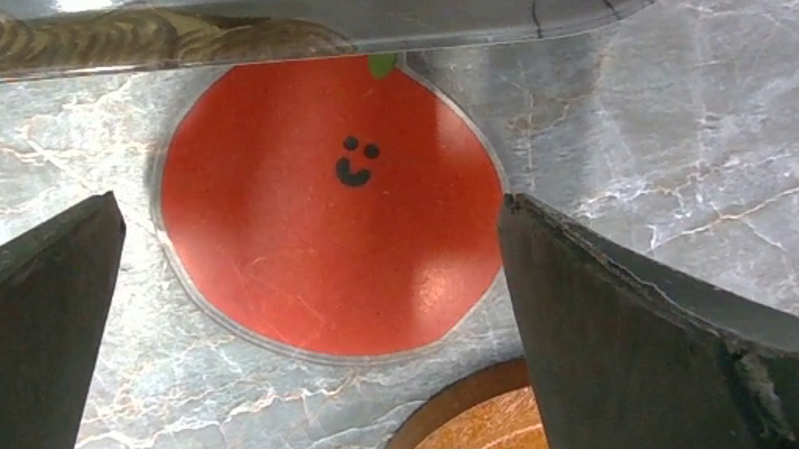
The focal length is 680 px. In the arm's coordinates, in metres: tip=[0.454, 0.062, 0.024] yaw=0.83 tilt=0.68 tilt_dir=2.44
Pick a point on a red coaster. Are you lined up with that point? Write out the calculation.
Red coaster: pixel (334, 184)
Spot straight below the gripper: (308, 201)
Offset right in the image ≈ 0.006 m
Offset up in the image ≈ 0.004 m
Image right, in the arm's axes = (cos(yaw), sin(yaw)) = (cos(0.83), sin(0.83)) = (0.675, 0.738)
Image up, in the arm's axes = (-sin(yaw), cos(yaw)) = (-0.738, 0.675)
Move = offset right * image right + offset up * image up = 0.006 * (0.675, 0.738) + 0.004 * (-0.738, 0.675) = (0.001, 0.007) m
Goal = tip + move = (0.454, 0.062) + (0.001, 0.007) = (0.455, 0.069) m
Length of the move = sqrt(0.001^2 + 0.007^2) = 0.007 m
Lined up (within 0.02 m)? 0.007 < 0.02, so yes
